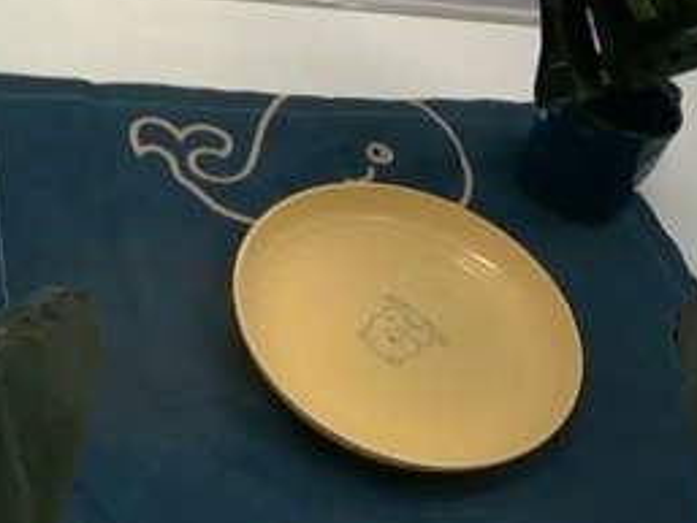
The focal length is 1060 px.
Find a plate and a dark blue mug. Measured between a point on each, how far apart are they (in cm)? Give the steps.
Plate: pixel (400, 321), depth ≈ 59.6 cm
Dark blue mug: pixel (587, 158), depth ≈ 69.6 cm
Offset across the image ≈ 15.2 cm
Depth offset = 69.6 - 59.6 = 10.0 cm
Straight-line distance = √(offset across the image² + depth offset²) = √(15.2² + 10.0²) = 18.2 cm
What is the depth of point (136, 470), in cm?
47.6
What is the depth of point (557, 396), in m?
0.578
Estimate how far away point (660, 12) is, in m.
0.547
